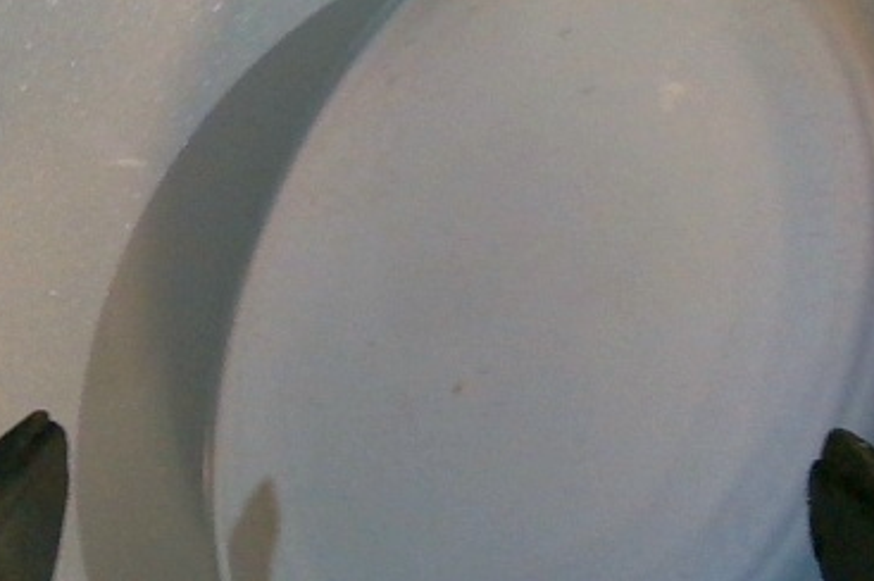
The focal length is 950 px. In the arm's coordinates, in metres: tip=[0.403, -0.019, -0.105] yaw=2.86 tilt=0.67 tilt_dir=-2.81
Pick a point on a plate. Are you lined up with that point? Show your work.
Plate: at (620, 227)
Spot straight below the gripper: (164, 319)
Gap right in the image ≈ 0.100 m
Gap up in the image ≈ 0.011 m
Image right, in the arm's axes = (cos(yaw), sin(yaw)) = (cos(2.86), sin(2.86)) = (-0.961, 0.278)
Image up, in the arm's axes = (-sin(yaw), cos(yaw)) = (-0.278, -0.961)
Move = gap right * image right + gap up * image up = 0.100 * (-0.961, 0.278) + 0.011 * (-0.278, -0.961) = (-0.099, 0.017) m
Goal = tip + move = (0.403, -0.019) + (-0.099, 0.017) = (0.304, -0.002) m
Length of the move = sqrt((-0.099)^2 + 0.017^2) = 0.100 m
Lined up (within 0.02 m)? 0.100 >= 0.02, so no
